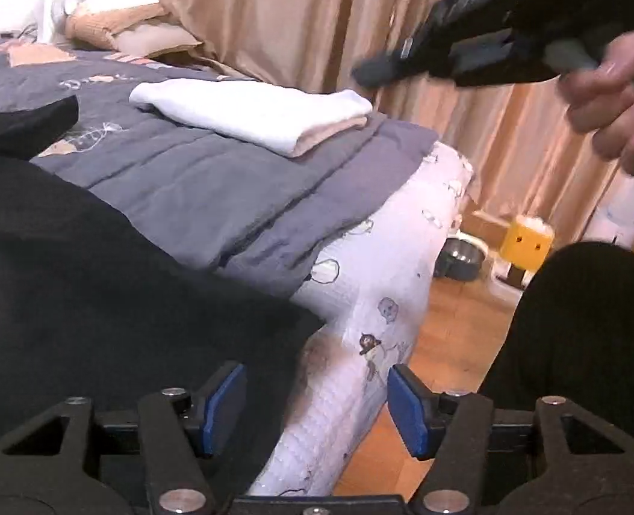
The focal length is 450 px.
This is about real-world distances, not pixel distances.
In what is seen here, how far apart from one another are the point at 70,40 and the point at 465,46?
195.4 centimetres

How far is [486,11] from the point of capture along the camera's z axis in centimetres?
19.1

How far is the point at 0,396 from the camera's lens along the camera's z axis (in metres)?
0.183

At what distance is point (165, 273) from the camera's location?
301mm

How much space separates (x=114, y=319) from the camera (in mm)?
255

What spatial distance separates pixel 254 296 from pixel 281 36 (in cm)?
151.1

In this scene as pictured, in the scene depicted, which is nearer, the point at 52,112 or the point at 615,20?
the point at 615,20

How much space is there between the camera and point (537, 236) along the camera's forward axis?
1.205m

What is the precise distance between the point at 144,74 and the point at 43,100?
0.991ft

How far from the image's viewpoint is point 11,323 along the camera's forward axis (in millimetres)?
223

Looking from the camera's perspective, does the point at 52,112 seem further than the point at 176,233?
Yes

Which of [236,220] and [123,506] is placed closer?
[123,506]

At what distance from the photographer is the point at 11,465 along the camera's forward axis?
0.189ft

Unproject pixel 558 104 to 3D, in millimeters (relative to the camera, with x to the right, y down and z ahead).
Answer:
(730, -464, 1168)

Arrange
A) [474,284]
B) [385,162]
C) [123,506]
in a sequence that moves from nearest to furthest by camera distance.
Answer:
[123,506]
[385,162]
[474,284]

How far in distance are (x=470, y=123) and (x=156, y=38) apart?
1182 mm

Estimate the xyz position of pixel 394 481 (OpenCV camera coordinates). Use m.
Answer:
(0.140, 0.405, 0.738)

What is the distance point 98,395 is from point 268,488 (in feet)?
0.349

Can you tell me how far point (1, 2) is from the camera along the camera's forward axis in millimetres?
1411

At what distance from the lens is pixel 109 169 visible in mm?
435

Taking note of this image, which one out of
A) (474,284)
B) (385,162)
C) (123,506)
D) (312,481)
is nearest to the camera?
(123,506)

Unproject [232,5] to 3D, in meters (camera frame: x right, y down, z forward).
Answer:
(-0.332, -0.987, 1.546)

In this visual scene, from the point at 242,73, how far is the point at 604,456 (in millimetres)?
1799
